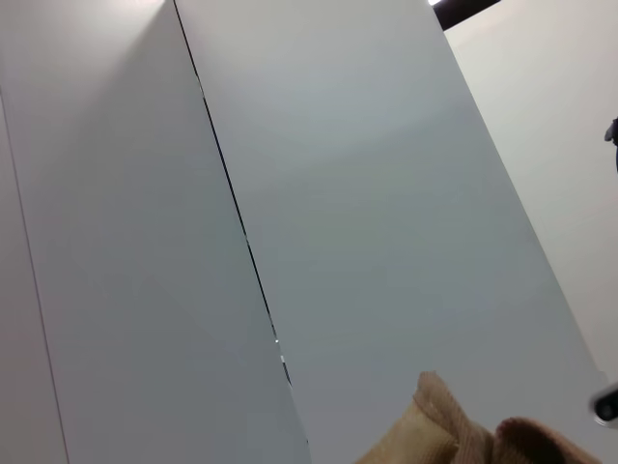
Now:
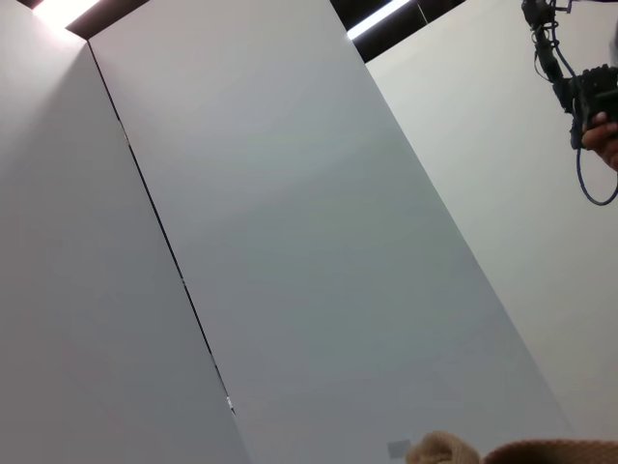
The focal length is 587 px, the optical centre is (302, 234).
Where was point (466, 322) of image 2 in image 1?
[520, 300]
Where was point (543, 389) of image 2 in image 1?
[591, 373]
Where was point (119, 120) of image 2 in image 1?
[196, 75]
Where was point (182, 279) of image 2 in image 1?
[244, 233]
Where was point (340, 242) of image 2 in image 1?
[400, 210]
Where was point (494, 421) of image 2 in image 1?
[538, 400]
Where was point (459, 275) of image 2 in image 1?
[518, 253]
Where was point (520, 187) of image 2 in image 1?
[594, 173]
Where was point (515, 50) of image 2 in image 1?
[604, 29]
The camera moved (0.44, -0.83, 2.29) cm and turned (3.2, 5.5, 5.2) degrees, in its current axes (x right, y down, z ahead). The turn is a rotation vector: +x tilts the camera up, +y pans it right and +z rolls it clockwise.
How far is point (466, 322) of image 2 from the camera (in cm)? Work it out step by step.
Match in image 1: (520, 300)
Lens distortion: small
With the camera's turn undone = (520, 300) rotated by (-3.2, -5.5, -5.2) degrees = (466, 314)
Shift in y = 314 - 322 = -8 px, too small to triangulate
Depth by eye ~ 80.3 cm
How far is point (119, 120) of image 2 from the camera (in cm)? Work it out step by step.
Match in image 1: (196, 75)
Lens distortion: small
With the camera's turn undone = (196, 75) rotated by (-3.2, -5.5, -5.2) degrees = (126, 119)
Shift in x = 126 - 119 = 7 px, too small to triangulate
Depth by eye ~ 105.2 cm
